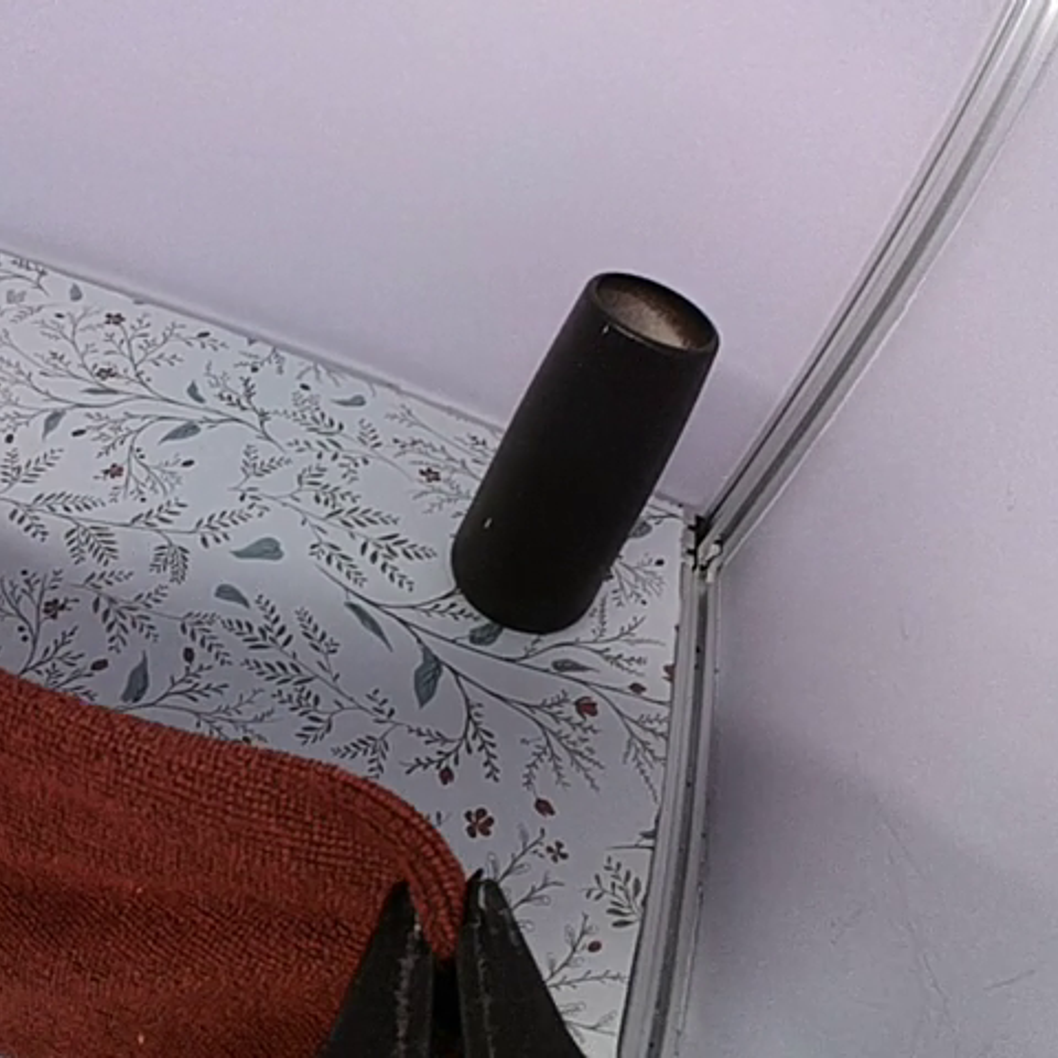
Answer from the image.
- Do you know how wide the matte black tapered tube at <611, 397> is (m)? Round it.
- about 0.08 m
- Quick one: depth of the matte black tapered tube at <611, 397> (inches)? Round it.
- about 14 in
